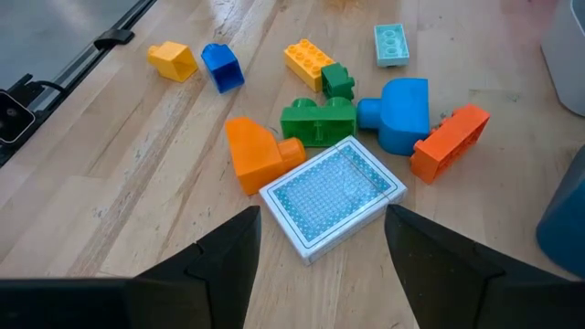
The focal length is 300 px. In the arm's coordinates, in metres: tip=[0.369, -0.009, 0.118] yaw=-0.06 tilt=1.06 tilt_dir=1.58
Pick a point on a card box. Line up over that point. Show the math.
Card box: at (333, 196)
Going straight down, the gripper lands at: (331, 301)
Gap right in the picture ≈ 0.007 m
Gap up in the picture ≈ 0.068 m
Picture right, in the arm's axes = (cos(yaw), sin(yaw)) = (cos(-0.06), sin(-0.06)) = (0.998, -0.060)
Picture up, in the arm's axes = (-sin(yaw), cos(yaw)) = (0.060, 0.998)
Move = gap right · picture right + gap up · picture up = 0.007 · (0.998, -0.060) + 0.068 · (0.060, 0.998) = (0.011, 0.067) m
Target = tip + move = (0.369, -0.009) + (0.011, 0.067) = (0.380, 0.058) m
Distance to move = √(0.011² + 0.067²) = 0.068 m
Lined up before moving (within 0.02 m)? 0.068 ≥ 0.02, so no
